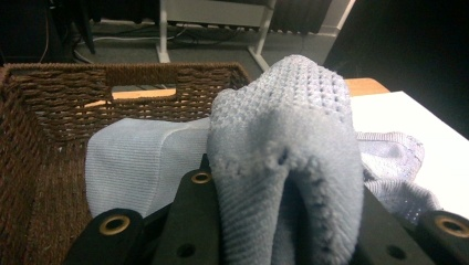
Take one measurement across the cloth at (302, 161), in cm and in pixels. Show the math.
True size ≈ 4.3 cm
Edges: (213, 175), (359, 153)
Apparent size = sqrt((359 - 213)^2 + (175 - 153)^2) = 148 px
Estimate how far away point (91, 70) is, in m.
0.27
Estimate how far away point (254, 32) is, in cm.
232.4
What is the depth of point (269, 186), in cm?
6.1
